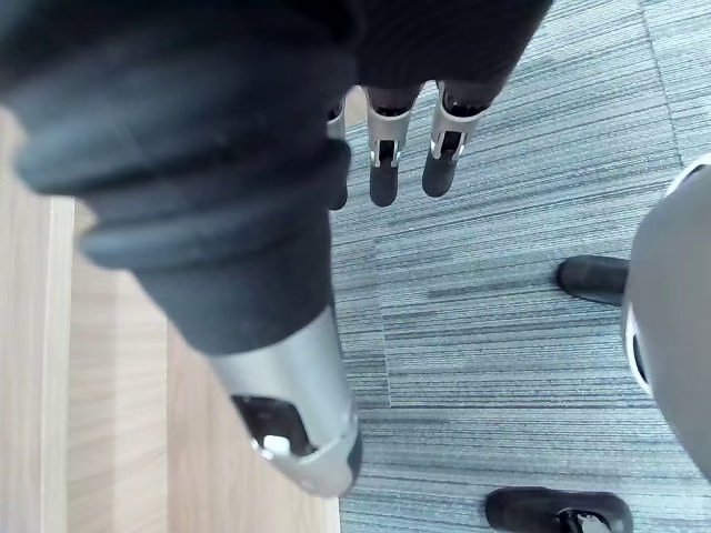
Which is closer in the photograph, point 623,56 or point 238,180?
point 238,180

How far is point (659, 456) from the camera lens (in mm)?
447

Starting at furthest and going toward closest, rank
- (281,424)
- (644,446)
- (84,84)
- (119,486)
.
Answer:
(119,486)
(644,446)
(281,424)
(84,84)

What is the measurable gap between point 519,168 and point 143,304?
745 millimetres

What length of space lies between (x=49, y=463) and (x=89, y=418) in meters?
0.402

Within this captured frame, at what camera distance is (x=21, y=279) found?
274 millimetres

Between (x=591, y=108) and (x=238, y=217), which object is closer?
(x=238, y=217)

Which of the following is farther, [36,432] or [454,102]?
[36,432]

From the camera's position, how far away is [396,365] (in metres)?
0.601

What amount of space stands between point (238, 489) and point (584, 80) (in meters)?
0.902

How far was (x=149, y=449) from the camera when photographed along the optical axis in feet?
2.145

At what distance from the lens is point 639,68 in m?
0.498

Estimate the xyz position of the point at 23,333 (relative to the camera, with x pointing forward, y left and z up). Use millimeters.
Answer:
(266, 253, -44)

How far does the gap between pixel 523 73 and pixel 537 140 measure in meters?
0.120

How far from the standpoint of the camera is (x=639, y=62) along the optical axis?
49.8 centimetres

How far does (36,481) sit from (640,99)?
823 mm

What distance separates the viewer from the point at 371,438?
1.988 ft

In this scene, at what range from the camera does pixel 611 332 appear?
48.2 cm

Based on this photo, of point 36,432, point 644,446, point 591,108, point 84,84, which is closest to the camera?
point 84,84

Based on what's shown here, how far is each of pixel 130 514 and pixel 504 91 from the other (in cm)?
99.0

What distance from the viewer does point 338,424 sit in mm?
79

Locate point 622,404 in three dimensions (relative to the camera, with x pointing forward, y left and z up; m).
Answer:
(0.469, -0.390, -0.177)

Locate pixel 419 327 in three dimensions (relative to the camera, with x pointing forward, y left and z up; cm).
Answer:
(59.1, -13.1, -8.5)
